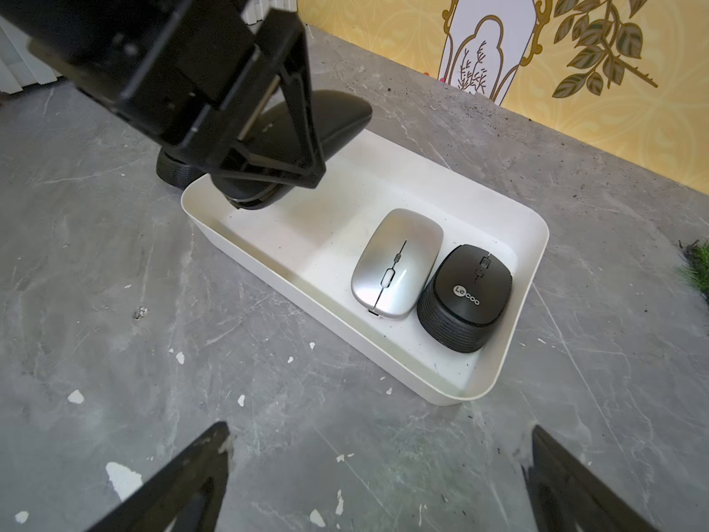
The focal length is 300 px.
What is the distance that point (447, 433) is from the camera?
0.642 feet

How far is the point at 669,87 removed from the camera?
0.389 meters

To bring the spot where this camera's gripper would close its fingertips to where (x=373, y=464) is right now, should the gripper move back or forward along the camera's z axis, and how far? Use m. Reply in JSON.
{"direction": "forward", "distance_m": 0.088}

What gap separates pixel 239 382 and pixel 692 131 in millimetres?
636

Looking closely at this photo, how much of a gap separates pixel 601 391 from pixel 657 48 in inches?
17.45

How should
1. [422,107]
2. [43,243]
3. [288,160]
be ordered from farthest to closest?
1. [422,107]
2. [43,243]
3. [288,160]

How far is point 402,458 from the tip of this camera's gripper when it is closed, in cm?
11.3

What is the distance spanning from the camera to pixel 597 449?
0.194 metres

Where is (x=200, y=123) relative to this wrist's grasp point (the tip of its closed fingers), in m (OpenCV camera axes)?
(-0.054, -0.094, 0.004)

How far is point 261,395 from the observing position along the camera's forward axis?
201 mm

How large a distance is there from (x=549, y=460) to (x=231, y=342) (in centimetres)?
20.1

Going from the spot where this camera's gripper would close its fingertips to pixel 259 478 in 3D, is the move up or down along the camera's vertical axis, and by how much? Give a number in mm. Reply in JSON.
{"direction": "down", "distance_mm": 64}

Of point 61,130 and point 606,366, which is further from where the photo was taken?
point 61,130

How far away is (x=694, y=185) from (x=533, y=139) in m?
0.254

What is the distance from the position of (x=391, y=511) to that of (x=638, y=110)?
57.8cm

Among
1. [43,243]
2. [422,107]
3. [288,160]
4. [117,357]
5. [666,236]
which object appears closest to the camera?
[288,160]

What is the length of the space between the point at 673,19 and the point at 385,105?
0.368 meters

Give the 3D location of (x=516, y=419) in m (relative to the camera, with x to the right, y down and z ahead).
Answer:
(0.113, 0.099, 0.202)

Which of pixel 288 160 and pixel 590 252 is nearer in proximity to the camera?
pixel 288 160

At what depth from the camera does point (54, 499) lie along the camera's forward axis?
167 millimetres

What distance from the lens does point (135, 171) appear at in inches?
12.70

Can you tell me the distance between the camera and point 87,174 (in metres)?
0.314

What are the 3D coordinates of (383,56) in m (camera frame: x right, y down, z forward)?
(0.055, -0.366, 0.560)

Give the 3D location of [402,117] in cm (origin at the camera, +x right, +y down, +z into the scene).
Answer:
(7.2, -20.4, 43.8)

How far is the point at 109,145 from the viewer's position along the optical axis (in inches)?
13.50

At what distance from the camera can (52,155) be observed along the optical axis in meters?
0.326

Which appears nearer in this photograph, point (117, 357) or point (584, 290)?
point (117, 357)
